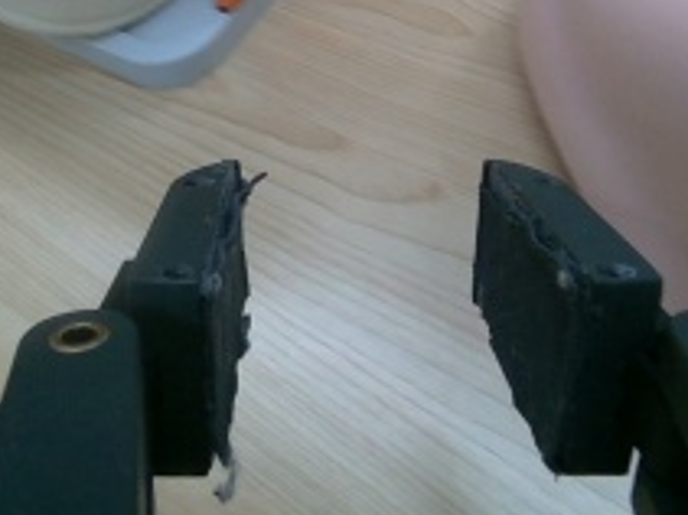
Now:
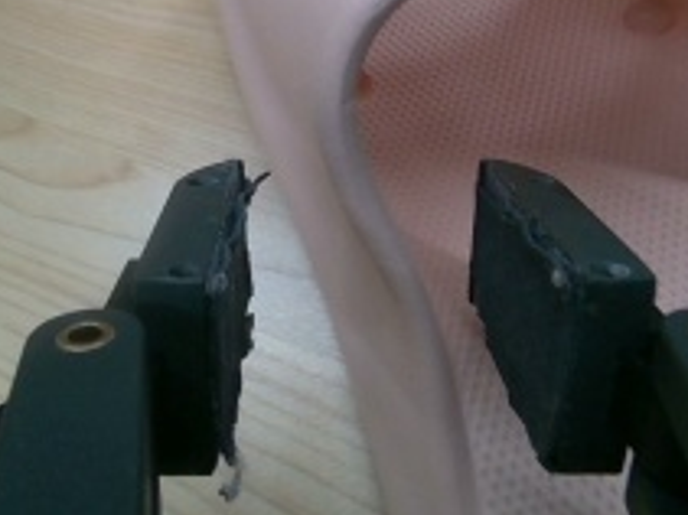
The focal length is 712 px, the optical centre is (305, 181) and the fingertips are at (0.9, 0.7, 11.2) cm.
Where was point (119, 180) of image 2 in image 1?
[428, 200]
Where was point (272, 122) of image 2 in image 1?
[608, 173]
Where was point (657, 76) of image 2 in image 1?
out of view
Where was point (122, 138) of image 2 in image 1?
[428, 164]
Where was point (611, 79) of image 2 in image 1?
out of view
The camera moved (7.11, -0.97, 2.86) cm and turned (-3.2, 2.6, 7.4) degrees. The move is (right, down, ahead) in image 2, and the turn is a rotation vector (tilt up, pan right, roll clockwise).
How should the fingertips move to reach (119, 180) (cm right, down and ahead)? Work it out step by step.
Same point in image 1: (428, 200)
Lens distortion: small
With the camera's turn undone = (428, 200) rotated by (3.2, -2.6, -7.4) degrees = (394, 147)
Disparity in x = 394 − 119 = 275 px
Pixels from centre = 394 − 305 = 89 px
Depth = (focal length × move right − pixels from centre × move ahead) ÷ disparity = (712 × 7.11 − 89 × 2.86) ÷ 275 = (5062.32 − 254.54) ÷ 275 = 4807.78 ÷ 275 = 17.5 cm
Right of the camera = (x − centre x) × depth ÷ focal length = (119 − 305) × 17.5 ÷ 712 = -4.6 cm
Down from the camera = (y − centre y) × depth ÷ focal length = (180 − 181) × 17.5 ÷ 712 = 0.0 cm
From the fingertips = (right, down, depth) − fingertips = (-4.6, 0.0, 17.5) − (0.9, 0.7, 11.2) = (-5.5, -0.7, 6.3) cm
Between the fingers? no
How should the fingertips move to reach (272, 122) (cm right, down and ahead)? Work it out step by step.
Same point in image 1: (608, 173)
Lens distortion: small
With the camera's turn undone = (608, 173) rotated by (3.2, -2.6, -7.4) degrees = (566, 97)
Disparity in x = 566 − 272 = 294 px
Pixels from centre = 566 − 305 = 261 px
Depth = (focal length × move right − pixels from centre × move ahead) ÷ disparity = (712 × 7.11 − 261 × 2.86) ÷ 294 = (5062.32 − 746.46) ÷ 294 = 4315.86 ÷ 294 = 14.7 cm
Right of the camera = (x − centre x) × depth ÷ focal length = (272 − 305) × 14.7 ÷ 712 = -0.7 cm
Down from the camera = (y − centre y) × depth ÷ focal length = (122 − 181) × 14.7 ÷ 712 = -1.2 cm
From the fingertips = (right, down, depth) − fingertips = (-0.7, -1.2, 14.7) − (0.9, 0.7, 11.2) = (-1.6, -1.9, 3.5) cm
Between the fingers? no
